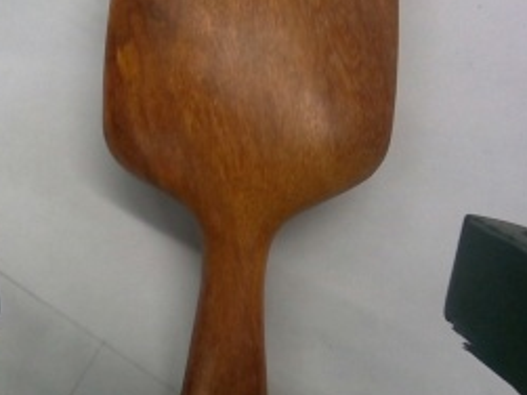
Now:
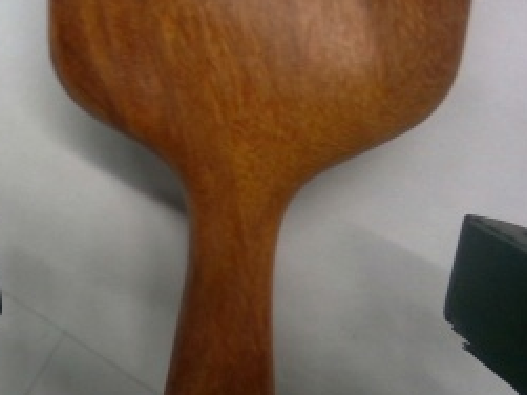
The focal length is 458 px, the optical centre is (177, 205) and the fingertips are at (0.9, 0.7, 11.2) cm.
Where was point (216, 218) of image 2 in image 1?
[221, 246]
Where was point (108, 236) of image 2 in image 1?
[139, 267]
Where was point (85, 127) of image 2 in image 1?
[123, 184]
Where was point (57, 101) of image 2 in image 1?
[103, 165]
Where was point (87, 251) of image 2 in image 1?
[121, 278]
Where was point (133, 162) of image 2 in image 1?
[160, 212]
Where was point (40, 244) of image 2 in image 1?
[83, 271]
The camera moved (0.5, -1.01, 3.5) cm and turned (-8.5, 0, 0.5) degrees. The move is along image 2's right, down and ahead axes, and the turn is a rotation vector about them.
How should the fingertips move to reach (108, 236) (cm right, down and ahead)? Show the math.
Same point in image 1: (139, 267)
Lens distortion: small
With the camera's turn undone = (139, 267) rotated by (8.5, 0, -0.5) degrees = (140, 199)
Disparity in y = 199 − 236 = -37 px
Pixels from centre = 199 − 205 = -6 px
Depth = (focal length × move down − pixels from centre × move ahead) / disparity = (458 × (-1.01) − (-6) × 3.5) / (-37) = (-462.58 − (-21)) / (-37) = -441.58 / (-37) = 11.9 cm
Right of the camera = (x − centre x) × depth / focal length = (108 − 177) × 11.9 / 458 = -1.8 cm
Down from the camera = (y − centre y) × depth / focal length = (236 − 205) × 11.9 / 458 = 0.8 cm
From the fingertips = (right, down, depth) − fingertips = (-1.8, 0.8, 11.9) − (0.9, 0.7, 11.2) = (-2.7, 0.1, 0.7) cm
Between the fingers? maybe
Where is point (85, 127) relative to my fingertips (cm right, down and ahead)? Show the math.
Same point in image 1: (123, 184)
Lens distortion: small
With the camera's turn undone = (123, 184) rotated by (8.5, 0, -0.5) degrees = (122, 115)
Disparity in x = 122 − 85 = 37 px
Pixels from centre = 122 − 177 = -55 px
Depth = (focal length × move right − pixels from centre × move ahead) / disparity = (458 × 0.5 − (-55) × 3.5) / 37 = (229 − (-192.5)) / 37 = 421.5 / 37 = 11.4 cm
Right of the camera = (x − centre x) × depth / focal length = (85 − 177) × 11.4 / 458 = -2.3 cm
Down from the camera = (y − centre y) × depth / focal length = (127 − 205) × 11.4 / 458 = -1.9 cm
From the fingertips = (right, down, depth) − fingertips = (-2.3, -1.9, 11.4) − (0.9, 0.7, 11.2) = (-3.2, -2.6, 0.2) cm
Between the fingers? no
